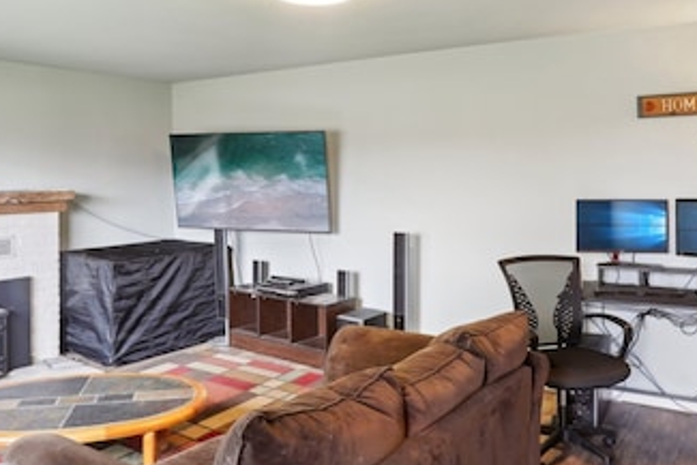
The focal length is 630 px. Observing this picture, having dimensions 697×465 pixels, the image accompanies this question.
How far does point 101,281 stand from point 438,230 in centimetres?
260

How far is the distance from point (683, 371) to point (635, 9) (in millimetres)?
2185

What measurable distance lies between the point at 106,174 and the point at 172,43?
6.18ft

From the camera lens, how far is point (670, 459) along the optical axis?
3.28 metres

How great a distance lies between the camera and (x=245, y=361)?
4.98m

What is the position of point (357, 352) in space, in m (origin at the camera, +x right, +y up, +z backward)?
(0.04, -0.57, -3.12)

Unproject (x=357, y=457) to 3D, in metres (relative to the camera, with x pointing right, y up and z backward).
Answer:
(0.02, -0.53, -1.55)

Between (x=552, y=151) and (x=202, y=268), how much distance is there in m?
3.10

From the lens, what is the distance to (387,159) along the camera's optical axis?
4.93m

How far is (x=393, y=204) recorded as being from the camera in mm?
4941

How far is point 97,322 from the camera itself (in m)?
4.92

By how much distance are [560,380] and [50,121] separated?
175 inches

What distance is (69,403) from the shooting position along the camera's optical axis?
10.3 feet

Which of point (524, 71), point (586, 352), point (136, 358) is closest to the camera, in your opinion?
point (586, 352)

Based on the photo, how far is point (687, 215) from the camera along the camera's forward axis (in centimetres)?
362

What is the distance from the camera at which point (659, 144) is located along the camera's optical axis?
3796 millimetres

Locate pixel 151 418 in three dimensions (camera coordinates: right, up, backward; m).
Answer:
(-0.91, -0.84, -2.96)

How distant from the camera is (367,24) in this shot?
3.73 meters

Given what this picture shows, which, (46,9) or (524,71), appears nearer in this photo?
(46,9)

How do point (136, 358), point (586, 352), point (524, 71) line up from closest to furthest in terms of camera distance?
point (586, 352) → point (524, 71) → point (136, 358)

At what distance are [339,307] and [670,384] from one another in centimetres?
229

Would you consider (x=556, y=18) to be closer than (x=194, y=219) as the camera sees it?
Yes
